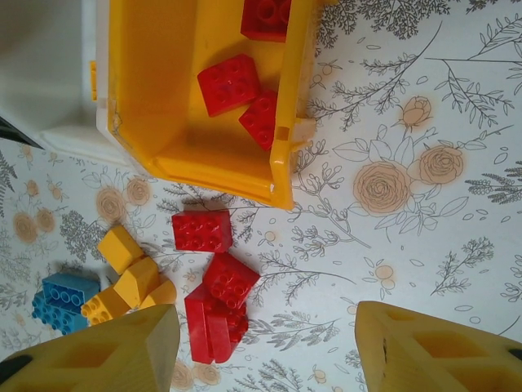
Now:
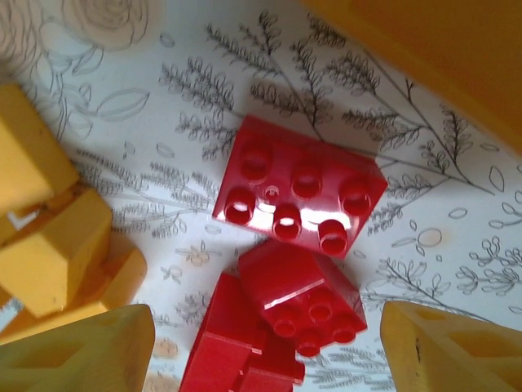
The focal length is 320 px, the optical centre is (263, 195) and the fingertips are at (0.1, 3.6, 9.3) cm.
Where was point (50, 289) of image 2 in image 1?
[133, 293]
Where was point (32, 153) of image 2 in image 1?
[125, 245]
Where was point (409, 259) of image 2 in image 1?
[269, 250]
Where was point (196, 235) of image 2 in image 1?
[187, 266]
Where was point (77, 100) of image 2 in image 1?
[137, 224]
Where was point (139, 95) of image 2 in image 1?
[153, 216]
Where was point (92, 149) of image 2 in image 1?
[145, 240]
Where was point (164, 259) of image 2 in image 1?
[180, 282]
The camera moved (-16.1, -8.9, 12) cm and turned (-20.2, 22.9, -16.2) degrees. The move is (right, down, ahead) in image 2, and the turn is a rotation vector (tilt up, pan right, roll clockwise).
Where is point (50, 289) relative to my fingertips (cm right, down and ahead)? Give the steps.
Same point in image 1: (133, 293)
Lens distortion: small
Without the rotation = (133, 293) rotated by (20.2, -22.9, 16.2) degrees = (-63, 116)
Parallax in y = 116 - 289 = -173 px
Pixels from centre = 116 - 195 = -79 px
Depth = (focal length * move down - pixels from centre * move ahead) / parallax = (320 * (-8.9) - (-79) * 12) / (-173) = (-2848 - (-948)) / (-173) = -1900 / (-173) = 11.0 cm
Right of the camera = (x - centre x) * depth / focal length = (50 - 263) * 11.0 / 320 = -7.3 cm
Down from the camera = (y - centre y) * depth / focal length = (289 - 195) * 11.0 / 320 = 3.2 cm
Offset = (right, down, depth) - fingertips = (-7.3, 3.2, 11.0) - (0.1, 3.6, 9.3) = (-7.4, -0.4, 1.7) cm
Is that point where the fingertips would close? no
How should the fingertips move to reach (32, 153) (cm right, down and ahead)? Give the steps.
Same point in image 1: (125, 245)
Lens distortion: small
Without the rotation = (125, 245) rotated by (20.2, -22.9, 16.2) degrees = (-74, 48)
Parallax in x = -74 - 32 = -106 px
Pixels from centre = -74 - 263 = -337 px
Depth = (focal length * move right - pixels from centre * move ahead) / parallax = (320 * (-16.1) - (-337) * 12) / (-106) = (-5152 - (-4044)) / (-106) = -1108 / (-106) = 10.5 cm
Right of the camera = (x - centre x) * depth / focal length = (32 - 263) * 10.5 / 320 = -7.6 cm
Down from the camera = (y - centre y) * depth / focal length = (153 - 195) * 10.5 / 320 = -1.4 cm
Offset = (right, down, depth) - fingertips = (-7.6, -1.4, 10.5) - (0.1, 3.6, 9.3) = (-7.7, -5.0, 1.2) cm
Is that point where the fingertips would close? no
